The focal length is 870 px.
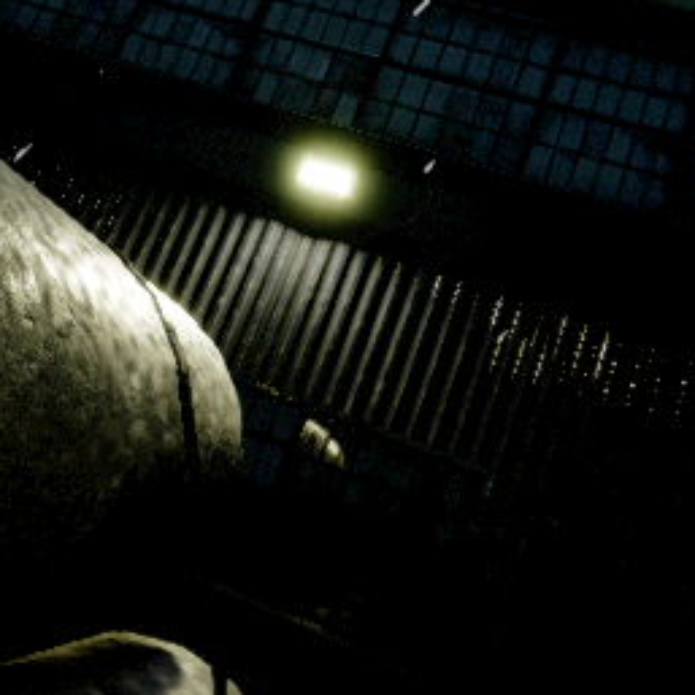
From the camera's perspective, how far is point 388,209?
23.0ft

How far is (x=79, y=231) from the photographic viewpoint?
140 inches

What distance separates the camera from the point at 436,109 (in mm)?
7299

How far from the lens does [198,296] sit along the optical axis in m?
7.07

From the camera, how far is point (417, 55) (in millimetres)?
7422

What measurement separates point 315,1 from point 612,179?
10.3 feet

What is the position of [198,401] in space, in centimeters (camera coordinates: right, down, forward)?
(-73, 23, 429)

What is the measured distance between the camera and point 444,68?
7364mm

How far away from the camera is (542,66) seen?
7262 millimetres

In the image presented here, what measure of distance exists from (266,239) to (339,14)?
89.7 inches

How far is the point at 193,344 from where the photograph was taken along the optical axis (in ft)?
14.9

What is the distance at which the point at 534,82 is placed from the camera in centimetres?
724

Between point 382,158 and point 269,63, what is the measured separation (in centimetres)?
149

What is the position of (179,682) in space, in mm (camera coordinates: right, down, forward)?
(-813, 1563, 4373)

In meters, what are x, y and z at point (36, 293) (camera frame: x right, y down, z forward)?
(-0.95, -0.18, 2.60)

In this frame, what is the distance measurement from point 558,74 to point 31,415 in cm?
599
